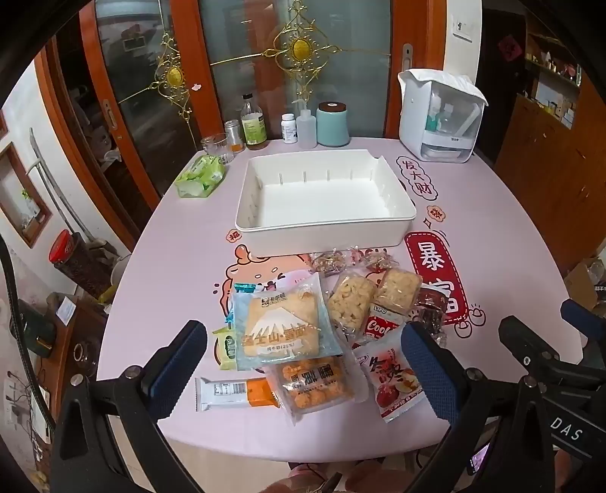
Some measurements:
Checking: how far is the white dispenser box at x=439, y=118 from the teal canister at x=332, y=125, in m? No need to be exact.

I'd say 0.34 m.

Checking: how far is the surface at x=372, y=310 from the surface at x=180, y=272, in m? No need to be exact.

I'd say 0.37 m.

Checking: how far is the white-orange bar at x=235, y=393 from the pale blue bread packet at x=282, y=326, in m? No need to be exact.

I'd say 0.12 m.

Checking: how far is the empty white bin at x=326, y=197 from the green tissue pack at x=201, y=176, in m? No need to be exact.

I'd say 0.34 m.

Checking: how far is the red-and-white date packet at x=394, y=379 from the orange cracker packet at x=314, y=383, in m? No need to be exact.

I'd say 0.10 m.

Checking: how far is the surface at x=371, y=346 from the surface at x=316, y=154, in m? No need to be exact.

I'd say 0.42 m.

